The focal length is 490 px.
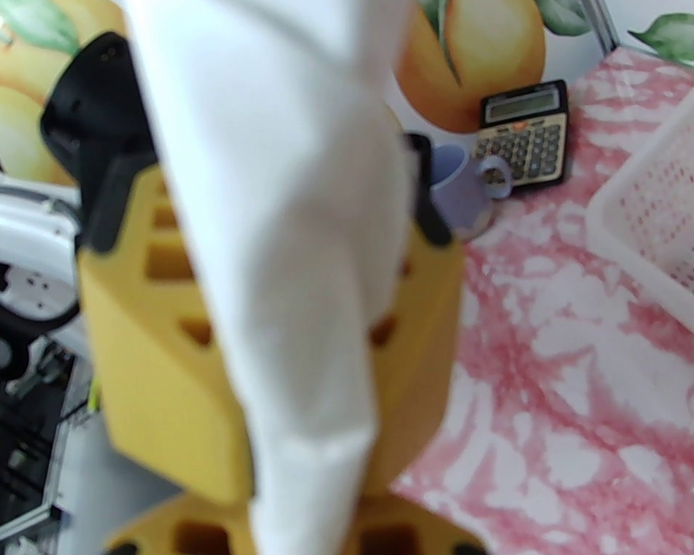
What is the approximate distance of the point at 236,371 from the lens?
0.045 metres

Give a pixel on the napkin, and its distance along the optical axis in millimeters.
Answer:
[288,212], 41 millimeters

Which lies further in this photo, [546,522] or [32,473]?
[32,473]

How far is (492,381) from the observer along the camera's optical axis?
1.409 feet

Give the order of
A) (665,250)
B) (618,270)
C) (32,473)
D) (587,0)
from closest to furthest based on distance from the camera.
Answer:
(665,250), (618,270), (587,0), (32,473)

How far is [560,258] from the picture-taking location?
0.471 meters

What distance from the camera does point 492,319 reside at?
47.6 cm

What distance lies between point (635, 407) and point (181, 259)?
37.8 centimetres

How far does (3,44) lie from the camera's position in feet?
1.552

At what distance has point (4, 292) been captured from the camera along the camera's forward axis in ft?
1.089

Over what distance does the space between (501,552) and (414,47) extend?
2.080 ft

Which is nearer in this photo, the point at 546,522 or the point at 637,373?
the point at 546,522

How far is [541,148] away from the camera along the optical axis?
1.865 feet

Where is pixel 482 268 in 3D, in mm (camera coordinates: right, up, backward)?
(151, 9, -531)

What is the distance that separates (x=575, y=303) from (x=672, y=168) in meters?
0.161

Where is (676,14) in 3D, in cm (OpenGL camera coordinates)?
(49.1, 36.6, -48.1)

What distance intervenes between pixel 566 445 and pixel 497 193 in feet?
1.002

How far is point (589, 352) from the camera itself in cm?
38.4
